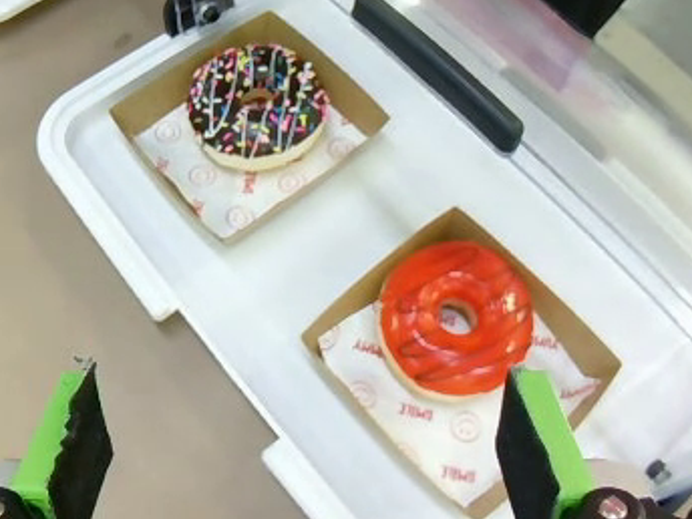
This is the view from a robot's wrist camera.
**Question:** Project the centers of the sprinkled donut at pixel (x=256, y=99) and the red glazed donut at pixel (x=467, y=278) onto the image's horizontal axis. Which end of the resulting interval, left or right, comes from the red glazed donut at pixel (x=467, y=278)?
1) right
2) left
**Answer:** 1) right

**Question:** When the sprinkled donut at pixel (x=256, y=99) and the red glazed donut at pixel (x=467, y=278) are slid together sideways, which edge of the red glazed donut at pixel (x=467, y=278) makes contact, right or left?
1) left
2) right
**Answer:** 1) left

